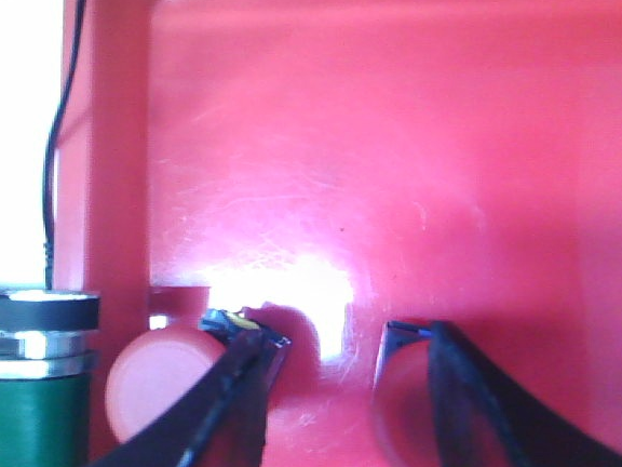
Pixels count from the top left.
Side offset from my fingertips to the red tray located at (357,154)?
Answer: 0.3 cm to the right
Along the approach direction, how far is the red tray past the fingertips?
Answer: around 12.6 cm
